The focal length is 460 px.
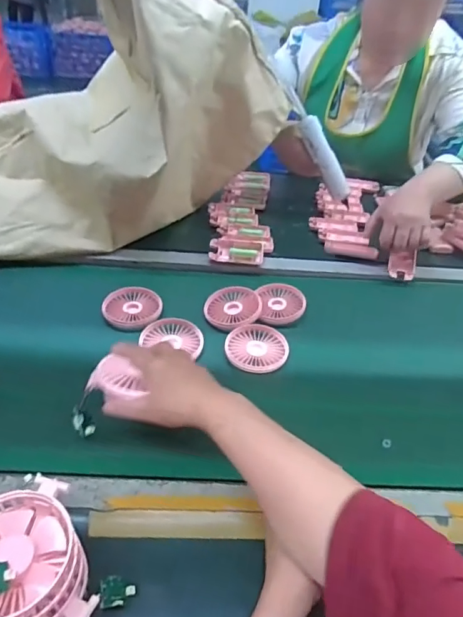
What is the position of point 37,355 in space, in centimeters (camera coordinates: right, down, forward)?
(-32.6, 8.0, 77.6)

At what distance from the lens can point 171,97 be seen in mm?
696

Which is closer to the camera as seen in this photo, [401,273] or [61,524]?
[61,524]

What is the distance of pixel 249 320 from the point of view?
0.707 m

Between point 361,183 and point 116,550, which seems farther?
point 361,183

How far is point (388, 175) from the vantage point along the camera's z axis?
1112 millimetres

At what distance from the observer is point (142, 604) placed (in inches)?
15.86

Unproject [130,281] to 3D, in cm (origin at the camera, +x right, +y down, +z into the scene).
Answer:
(-18.0, -4.7, 82.3)

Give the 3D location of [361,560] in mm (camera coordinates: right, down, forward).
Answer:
(89, 173, 316)

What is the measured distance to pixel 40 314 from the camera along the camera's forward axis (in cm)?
78.9

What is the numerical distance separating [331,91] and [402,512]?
981 millimetres

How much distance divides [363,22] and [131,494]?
3.146 ft

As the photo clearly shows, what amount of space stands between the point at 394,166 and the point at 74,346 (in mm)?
832

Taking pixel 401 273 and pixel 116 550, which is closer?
pixel 116 550

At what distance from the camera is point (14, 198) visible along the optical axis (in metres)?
0.817

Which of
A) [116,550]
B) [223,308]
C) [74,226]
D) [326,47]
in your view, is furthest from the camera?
[326,47]

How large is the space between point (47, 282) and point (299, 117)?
0.569 m

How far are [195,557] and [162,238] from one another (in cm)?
57.5

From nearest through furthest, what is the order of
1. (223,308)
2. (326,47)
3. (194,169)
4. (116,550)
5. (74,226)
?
(116,550)
(223,308)
(74,226)
(194,169)
(326,47)

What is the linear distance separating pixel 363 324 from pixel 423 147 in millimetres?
602

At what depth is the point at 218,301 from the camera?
2.401ft

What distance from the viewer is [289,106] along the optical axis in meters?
0.895

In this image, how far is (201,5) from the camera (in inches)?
28.09
